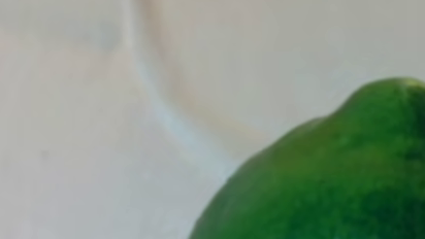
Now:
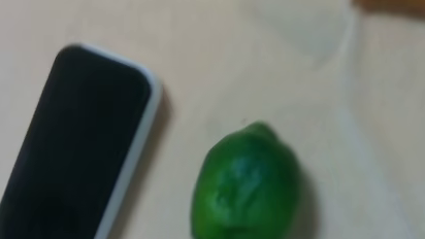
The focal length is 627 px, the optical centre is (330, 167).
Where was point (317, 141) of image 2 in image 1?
[138, 159]
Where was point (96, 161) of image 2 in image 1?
out of view
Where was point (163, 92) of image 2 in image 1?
out of view
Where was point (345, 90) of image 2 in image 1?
[150, 82]
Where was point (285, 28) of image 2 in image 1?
[40, 21]
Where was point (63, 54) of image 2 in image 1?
out of view
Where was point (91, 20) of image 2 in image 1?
out of view
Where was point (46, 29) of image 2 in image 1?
out of view
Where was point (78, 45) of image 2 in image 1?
out of view
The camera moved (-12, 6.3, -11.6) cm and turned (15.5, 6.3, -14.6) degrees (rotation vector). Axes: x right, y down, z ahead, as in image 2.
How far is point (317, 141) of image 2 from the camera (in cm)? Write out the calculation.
Same point in image 1: (138, 159)
Lens distortion: small
With the camera's turn undone = (138, 159) rotated by (-15.5, -6.3, 14.6) degrees = (41, 272)
Parallax in x = 41 − 317 = -276 px
Pixels from centre = 41 − 330 = -289 px
Depth = (focal length × move right − pixels from centre × move ahead) / parallax = (627 × (-12) − (-289) × (-11.6)) / (-276) = (-7524 − 3352.4) / (-276) = -10876.4 / (-276) = 39.4 cm
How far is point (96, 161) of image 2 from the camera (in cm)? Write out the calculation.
Same point in image 1: out of view, so can't triangulate
Depth by eye ≈ 36.6 cm
